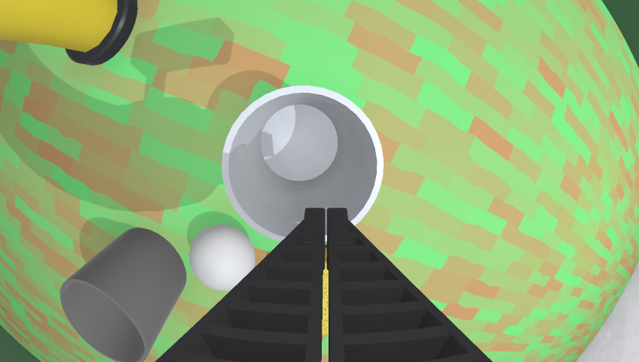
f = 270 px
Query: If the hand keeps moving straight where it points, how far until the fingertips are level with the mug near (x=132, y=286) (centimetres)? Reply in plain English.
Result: The mug near (x=132, y=286) is 1.6 centimeters ahead.
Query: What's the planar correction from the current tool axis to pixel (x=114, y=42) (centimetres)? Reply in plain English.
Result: It needs 18.9 centimeters left and 9.8 centimeters up.
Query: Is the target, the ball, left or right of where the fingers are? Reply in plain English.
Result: Easy: left.
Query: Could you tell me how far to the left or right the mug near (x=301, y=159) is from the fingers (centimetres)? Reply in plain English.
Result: Around 2.1 centimeters left.
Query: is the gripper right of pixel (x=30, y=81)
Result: Yep
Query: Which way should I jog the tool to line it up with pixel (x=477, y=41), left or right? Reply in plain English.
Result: The answer is right.
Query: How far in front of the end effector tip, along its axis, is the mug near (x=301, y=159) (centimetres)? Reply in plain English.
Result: Estimated 11.9 centimeters.
